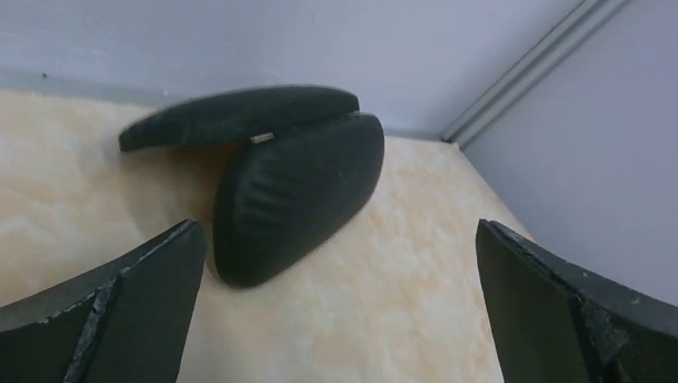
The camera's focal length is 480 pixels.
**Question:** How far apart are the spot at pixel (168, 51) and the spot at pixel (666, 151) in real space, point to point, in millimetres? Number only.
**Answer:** 506

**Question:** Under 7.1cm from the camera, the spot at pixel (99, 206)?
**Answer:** No.

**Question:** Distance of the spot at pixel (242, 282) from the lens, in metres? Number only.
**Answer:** 0.191

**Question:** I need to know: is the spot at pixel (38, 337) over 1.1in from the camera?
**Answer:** Yes.

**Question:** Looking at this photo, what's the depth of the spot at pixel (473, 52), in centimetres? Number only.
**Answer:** 47.0

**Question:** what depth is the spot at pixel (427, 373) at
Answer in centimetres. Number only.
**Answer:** 24.3

